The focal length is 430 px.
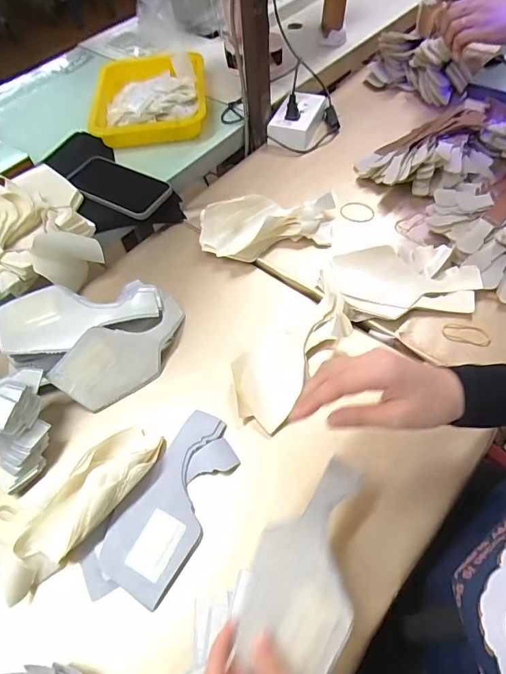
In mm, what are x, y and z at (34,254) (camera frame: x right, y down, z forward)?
(-279, -105, 543)

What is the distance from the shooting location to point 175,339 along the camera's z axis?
1.781ft

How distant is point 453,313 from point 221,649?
1.426ft

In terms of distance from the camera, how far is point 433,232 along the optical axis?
0.589 meters

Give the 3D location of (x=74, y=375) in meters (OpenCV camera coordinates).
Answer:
(-0.198, 0.042, 0.471)

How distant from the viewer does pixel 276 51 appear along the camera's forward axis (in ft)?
2.720

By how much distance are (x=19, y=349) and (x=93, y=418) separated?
112 mm

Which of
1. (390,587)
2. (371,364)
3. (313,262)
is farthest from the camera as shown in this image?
(313,262)

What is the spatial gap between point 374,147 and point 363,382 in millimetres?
544

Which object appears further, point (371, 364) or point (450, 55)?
point (450, 55)

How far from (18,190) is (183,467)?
460mm

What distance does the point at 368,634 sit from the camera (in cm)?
36.3

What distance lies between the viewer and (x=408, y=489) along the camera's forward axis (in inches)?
16.92

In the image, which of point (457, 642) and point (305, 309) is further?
point (305, 309)

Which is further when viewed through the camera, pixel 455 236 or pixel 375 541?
pixel 455 236

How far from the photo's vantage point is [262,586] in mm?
320

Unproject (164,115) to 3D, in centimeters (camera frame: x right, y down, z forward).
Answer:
(-15.5, -38.6, 74.8)

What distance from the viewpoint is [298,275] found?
0.588m

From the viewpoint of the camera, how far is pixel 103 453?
0.441 metres

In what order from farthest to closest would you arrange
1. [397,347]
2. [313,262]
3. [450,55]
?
1. [450,55]
2. [313,262]
3. [397,347]

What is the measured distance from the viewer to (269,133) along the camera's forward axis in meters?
0.735

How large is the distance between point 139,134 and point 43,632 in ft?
2.225

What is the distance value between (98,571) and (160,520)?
70 mm
